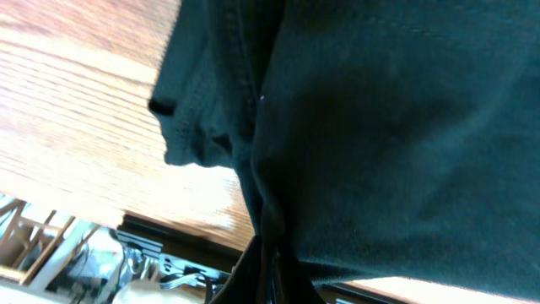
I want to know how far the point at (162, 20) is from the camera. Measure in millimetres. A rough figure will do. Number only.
130
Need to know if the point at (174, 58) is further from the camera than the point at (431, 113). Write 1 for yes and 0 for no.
1
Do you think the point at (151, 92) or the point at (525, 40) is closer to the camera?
point at (525, 40)
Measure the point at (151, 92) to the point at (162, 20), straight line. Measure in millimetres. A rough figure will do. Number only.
47
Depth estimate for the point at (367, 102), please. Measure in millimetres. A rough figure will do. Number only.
122
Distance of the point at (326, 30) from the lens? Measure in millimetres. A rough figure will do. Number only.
110
